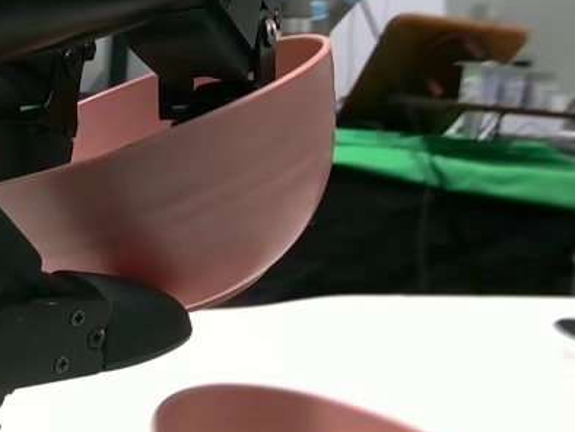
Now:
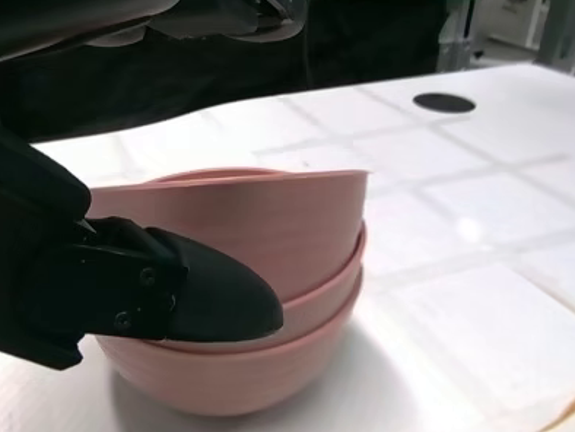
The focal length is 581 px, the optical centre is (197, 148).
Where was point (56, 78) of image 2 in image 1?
hidden
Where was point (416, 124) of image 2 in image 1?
[563, 356]
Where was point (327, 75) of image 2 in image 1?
[443, 280]
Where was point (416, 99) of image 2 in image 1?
[559, 325]
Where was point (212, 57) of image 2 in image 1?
[318, 245]
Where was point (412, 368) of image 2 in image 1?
out of view
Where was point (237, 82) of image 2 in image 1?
[342, 275]
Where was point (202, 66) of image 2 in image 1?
[306, 253]
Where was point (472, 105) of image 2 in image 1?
out of view
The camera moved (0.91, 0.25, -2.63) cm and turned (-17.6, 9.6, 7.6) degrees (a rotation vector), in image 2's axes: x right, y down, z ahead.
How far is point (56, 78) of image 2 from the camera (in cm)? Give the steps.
Match in image 1: hidden, so can't triangulate
Depth by eye ≈ 83.4 cm
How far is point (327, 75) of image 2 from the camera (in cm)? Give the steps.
Match in image 1: (443, 280)
Lens distortion: small
With the camera's turn undone = (443, 280) rotated by (17.6, -9.6, -7.6) degrees = (335, 72)
Parallax in x = 335 − 327 = 8 px, too small to triangulate
Depth by eye ≈ 98.4 cm
